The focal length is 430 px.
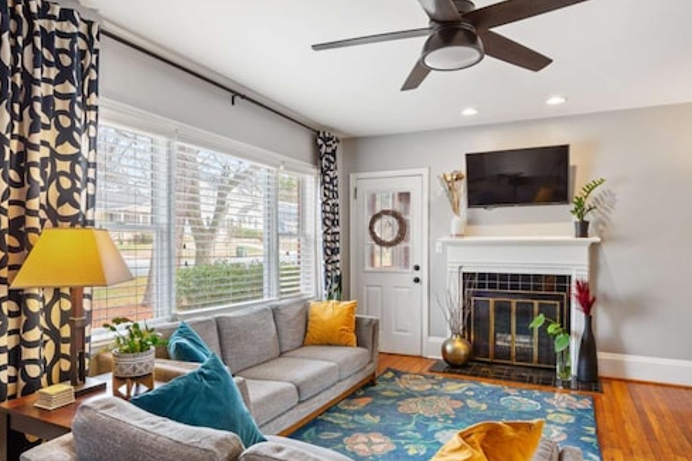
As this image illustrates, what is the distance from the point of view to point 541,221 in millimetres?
4311

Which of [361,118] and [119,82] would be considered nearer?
[119,82]

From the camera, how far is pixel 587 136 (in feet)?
13.7

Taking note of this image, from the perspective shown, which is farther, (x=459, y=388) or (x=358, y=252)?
(x=358, y=252)

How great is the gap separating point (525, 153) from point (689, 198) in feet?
4.75

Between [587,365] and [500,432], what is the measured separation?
3406 mm

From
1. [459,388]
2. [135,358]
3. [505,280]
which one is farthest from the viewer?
[505,280]

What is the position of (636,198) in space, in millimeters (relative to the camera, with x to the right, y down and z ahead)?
(2687, -291, 3965)

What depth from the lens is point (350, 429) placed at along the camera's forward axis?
2.89 m

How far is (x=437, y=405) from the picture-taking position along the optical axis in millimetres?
3330

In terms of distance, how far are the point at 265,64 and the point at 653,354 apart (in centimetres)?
417

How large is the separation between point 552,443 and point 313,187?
150 inches

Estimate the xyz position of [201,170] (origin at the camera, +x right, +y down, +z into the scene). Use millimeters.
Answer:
(-1103, -456, 3383)

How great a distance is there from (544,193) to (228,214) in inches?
117

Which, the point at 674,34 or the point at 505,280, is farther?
the point at 505,280

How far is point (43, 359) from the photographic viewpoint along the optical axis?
2192 millimetres

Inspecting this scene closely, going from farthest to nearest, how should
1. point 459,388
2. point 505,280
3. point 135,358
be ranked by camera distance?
point 505,280, point 459,388, point 135,358

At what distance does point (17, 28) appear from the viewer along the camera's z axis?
2169mm

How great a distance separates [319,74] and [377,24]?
829mm

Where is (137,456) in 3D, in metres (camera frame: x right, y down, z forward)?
(-0.53, 0.57, 1.09)

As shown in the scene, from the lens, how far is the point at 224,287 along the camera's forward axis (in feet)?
11.6

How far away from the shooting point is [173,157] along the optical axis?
3.10m

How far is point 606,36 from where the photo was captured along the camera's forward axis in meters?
2.64
